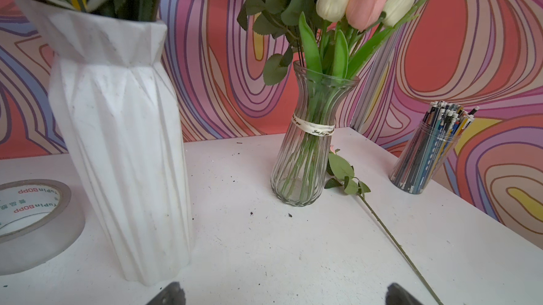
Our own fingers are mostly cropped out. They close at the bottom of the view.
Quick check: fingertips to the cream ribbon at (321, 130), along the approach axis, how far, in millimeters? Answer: 245 mm.
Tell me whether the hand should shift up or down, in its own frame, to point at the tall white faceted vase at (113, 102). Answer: Up.
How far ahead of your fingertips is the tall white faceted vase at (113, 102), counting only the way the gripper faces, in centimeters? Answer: 7.1 cm.
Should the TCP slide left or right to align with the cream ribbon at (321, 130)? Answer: Right.
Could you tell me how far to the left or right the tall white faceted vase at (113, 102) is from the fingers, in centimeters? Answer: Left: 10.4 cm.
